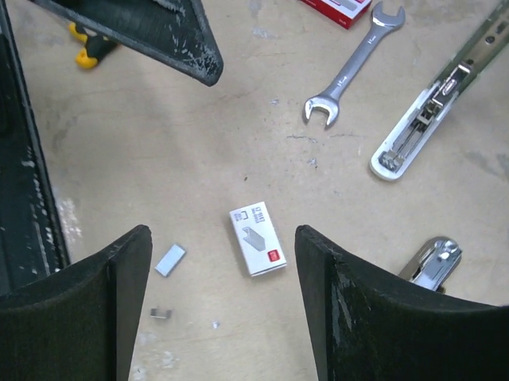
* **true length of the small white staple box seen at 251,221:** 5.5 centimeters
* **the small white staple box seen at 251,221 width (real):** 3.1 centimeters
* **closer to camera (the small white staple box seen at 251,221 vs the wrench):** the small white staple box
